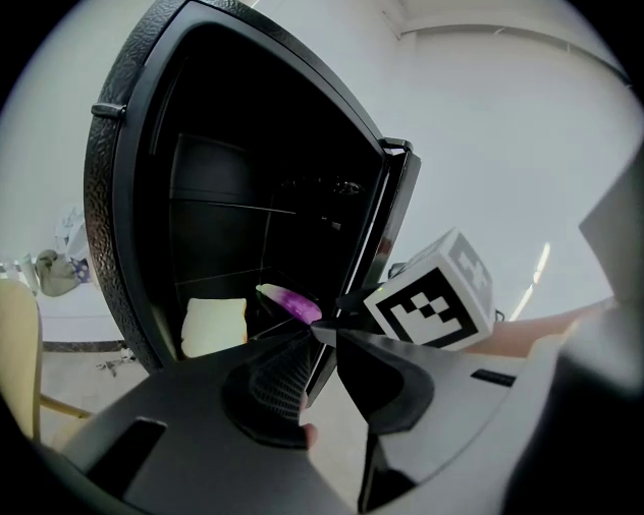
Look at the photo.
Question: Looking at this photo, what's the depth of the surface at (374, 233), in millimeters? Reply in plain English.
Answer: I'd estimate 303 millimetres.

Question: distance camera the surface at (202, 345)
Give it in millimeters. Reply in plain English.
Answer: Approximately 165 millimetres.

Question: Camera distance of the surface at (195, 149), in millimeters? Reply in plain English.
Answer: That's 238 millimetres.

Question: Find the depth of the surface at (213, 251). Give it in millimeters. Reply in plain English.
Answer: 372 millimetres or so.

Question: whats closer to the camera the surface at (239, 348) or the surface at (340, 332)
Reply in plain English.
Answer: The surface at (239, 348), I think.

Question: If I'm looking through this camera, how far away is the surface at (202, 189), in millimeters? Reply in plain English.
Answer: Depth: 293 millimetres.

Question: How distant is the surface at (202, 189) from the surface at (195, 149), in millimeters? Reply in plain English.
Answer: Somewhere around 96 millimetres.

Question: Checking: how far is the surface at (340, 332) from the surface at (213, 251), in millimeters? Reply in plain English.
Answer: About 420 millimetres.

